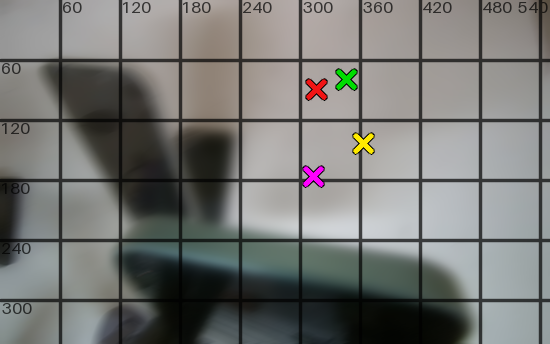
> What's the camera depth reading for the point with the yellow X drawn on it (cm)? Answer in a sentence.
The point with the yellow X drawn on it appears at a camera distance of 26.0 cm.
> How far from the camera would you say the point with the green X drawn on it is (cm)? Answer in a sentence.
From the look of it, the point with the green X drawn on it is 26.9 cm from the camera.
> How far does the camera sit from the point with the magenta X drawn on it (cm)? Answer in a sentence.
The scene depth at the point with the magenta X drawn on it is 26.4 cm.
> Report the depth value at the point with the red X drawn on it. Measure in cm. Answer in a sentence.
The distance from the camera to the point with the red X drawn on it is 27.3 cm.
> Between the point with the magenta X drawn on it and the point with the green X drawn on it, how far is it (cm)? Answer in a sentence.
Going straight from the point with the green X drawn on it to the point with the magenta X drawn on it covers 11.6 cm.
